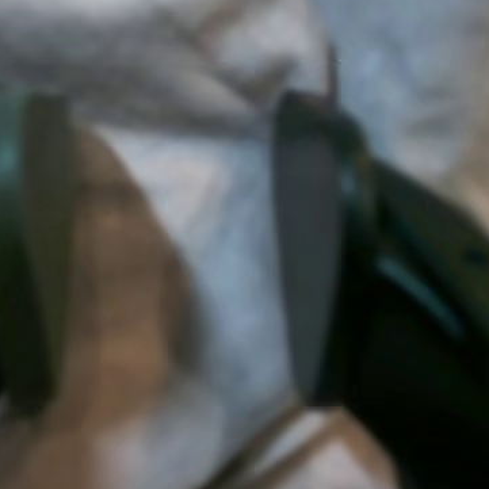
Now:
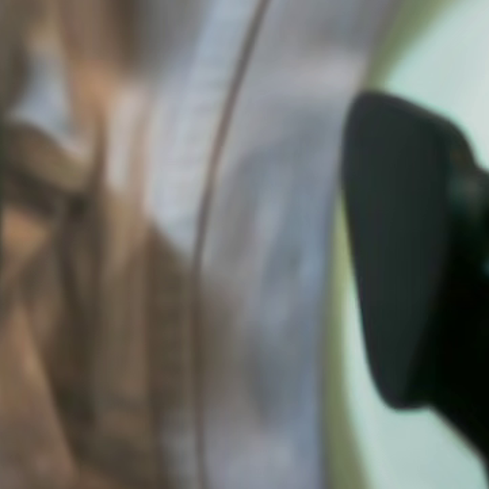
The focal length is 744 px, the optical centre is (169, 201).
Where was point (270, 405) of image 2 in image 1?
out of view
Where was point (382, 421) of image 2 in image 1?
out of view
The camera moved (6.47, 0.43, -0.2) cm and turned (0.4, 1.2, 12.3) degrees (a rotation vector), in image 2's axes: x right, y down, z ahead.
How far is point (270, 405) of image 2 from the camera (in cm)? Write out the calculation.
Match in image 1: out of view, so can't triangulate
Depth by eye ≈ 12.7 cm
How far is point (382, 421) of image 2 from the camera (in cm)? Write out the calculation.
Match in image 1: out of view, so can't triangulate
Depth by eye ≈ 12.8 cm
